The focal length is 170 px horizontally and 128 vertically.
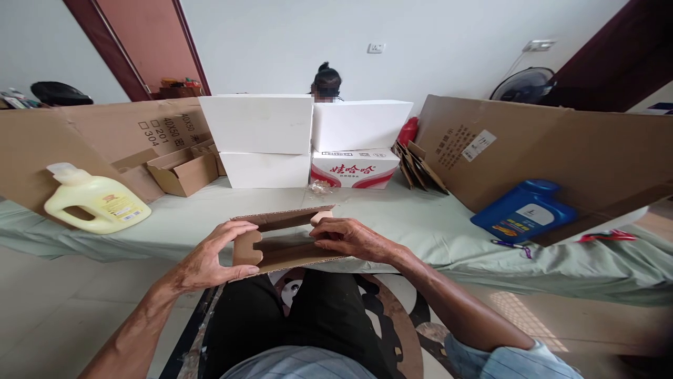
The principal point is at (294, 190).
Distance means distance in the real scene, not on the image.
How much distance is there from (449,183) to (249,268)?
933mm

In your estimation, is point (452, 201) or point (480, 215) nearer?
point (480, 215)

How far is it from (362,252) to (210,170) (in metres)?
0.770

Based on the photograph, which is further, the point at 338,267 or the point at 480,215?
the point at 480,215

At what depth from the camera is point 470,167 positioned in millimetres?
633

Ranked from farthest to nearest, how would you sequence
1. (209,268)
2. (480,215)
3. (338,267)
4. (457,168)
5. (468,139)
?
1. (457,168)
2. (468,139)
3. (480,215)
4. (338,267)
5. (209,268)

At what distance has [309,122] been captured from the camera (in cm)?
52.0

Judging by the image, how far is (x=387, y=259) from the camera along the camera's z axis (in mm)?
248

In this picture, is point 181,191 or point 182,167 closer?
point 182,167

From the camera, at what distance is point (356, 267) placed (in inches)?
18.89

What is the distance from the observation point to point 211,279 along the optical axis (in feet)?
0.754

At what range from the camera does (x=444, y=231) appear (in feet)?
1.802

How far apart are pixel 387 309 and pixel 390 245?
0.800m

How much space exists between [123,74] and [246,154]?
6.680 feet

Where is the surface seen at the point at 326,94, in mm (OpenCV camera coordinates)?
(220, -861, 1123)

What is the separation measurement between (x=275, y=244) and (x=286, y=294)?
1.774 ft

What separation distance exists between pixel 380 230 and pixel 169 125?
3.114 feet

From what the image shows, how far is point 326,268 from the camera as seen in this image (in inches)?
20.26

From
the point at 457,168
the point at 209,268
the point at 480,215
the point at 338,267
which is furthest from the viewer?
the point at 457,168

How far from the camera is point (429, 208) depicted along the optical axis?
643mm

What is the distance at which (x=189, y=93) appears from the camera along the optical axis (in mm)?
4106

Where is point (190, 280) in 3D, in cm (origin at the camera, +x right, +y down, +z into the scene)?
(-14.2, 16.2, 22.6)

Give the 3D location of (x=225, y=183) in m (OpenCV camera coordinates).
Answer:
(-0.336, -0.047, 0.799)
